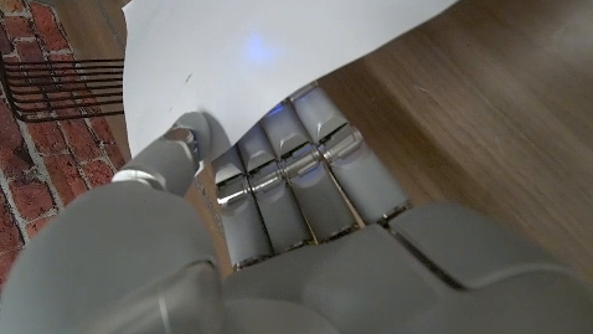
Q1. Depth to the point at (x=548, y=130), please. Tell me briefly.
A1. 16.6 cm or so.

Q2. The point at (x=57, y=139) or the point at (x=360, y=103): which one is farther away from the camera? Answer in a sentence.
A2. The point at (x=57, y=139) is further away.

Q3. How much further from the camera does the point at (x=29, y=199) appear to be than the point at (x=462, y=60)? Answer in a sentence.
A3. The point at (x=29, y=199) sits 30.4 cm further back.

Q4. distance the point at (x=443, y=137) and the point at (x=360, y=103)
Answer in a sentence.
A4. It's about 6.1 cm.

Q5. Which is nearer to the camera, would you say: the point at (x=443, y=137) or the point at (x=114, y=44)? Answer in a sentence.
A5. The point at (x=443, y=137) is nearer.

Q6. How much is the distance from the point at (x=462, y=60) to the point at (x=57, y=139)? Tell me briefly.
A6. About 76.6 cm apart.

